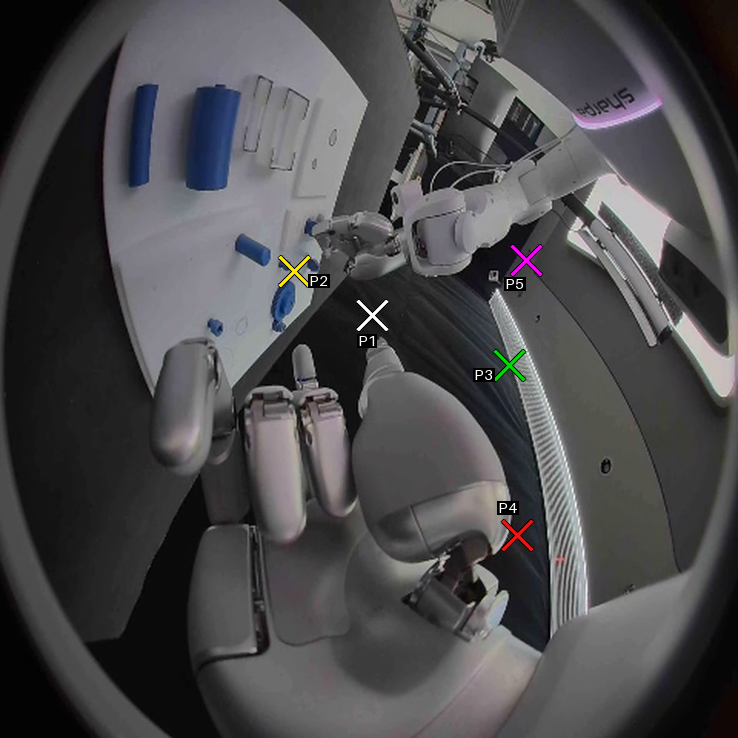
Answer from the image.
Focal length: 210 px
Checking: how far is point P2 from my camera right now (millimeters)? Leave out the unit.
349

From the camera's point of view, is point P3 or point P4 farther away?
point P3

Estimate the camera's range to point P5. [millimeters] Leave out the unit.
2057

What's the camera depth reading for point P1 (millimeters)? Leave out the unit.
1173

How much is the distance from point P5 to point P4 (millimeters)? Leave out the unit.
2585

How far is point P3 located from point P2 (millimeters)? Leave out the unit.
2187

